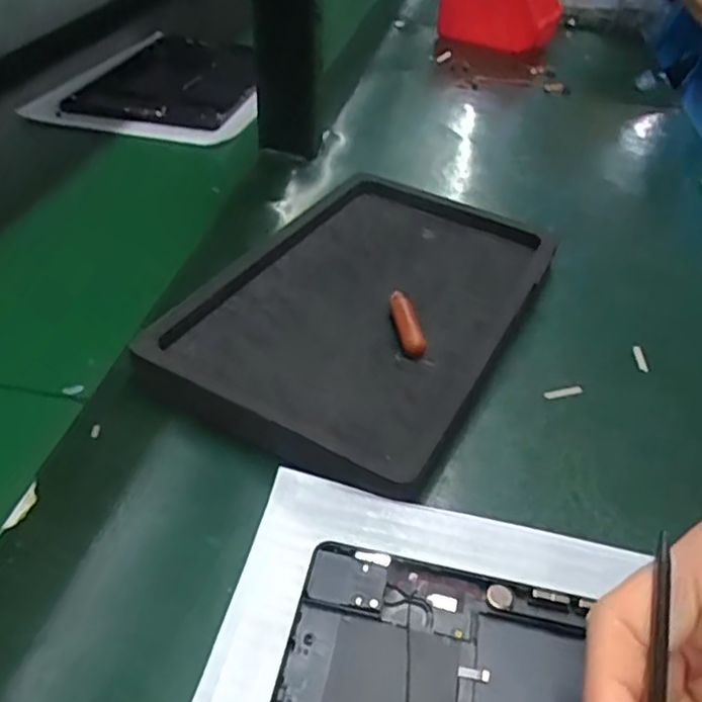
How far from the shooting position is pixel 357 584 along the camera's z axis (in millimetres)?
258

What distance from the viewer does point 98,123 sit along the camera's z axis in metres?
0.583

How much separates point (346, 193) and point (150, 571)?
0.289 m

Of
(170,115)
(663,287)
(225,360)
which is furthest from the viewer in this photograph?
(170,115)

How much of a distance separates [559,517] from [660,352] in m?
0.145

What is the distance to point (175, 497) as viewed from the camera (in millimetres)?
288

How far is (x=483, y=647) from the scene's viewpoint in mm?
245

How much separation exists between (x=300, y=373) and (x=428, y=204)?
0.189m

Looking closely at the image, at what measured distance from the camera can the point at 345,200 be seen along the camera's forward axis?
1.508 feet

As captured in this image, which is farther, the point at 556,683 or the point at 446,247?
the point at 446,247

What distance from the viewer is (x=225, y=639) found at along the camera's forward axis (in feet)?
0.787

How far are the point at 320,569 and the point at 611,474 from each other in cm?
14.9

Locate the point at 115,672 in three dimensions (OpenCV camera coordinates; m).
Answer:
(-0.082, 0.112, 0.230)

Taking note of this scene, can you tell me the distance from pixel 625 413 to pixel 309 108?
1.033 feet

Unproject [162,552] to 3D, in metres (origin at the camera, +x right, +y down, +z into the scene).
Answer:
(-0.077, 0.082, 0.269)

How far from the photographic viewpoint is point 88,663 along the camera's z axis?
0.758 ft

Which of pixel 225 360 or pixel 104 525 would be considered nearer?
pixel 104 525

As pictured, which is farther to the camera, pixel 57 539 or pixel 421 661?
pixel 57 539

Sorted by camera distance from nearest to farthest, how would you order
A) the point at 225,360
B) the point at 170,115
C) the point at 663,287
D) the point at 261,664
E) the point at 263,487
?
1. the point at 261,664
2. the point at 263,487
3. the point at 225,360
4. the point at 663,287
5. the point at 170,115

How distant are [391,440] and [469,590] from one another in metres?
0.074

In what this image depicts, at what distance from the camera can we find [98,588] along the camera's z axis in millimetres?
252

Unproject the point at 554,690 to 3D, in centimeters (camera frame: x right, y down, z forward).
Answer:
(7.2, 12.0, 23.3)

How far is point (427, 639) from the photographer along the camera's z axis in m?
0.246
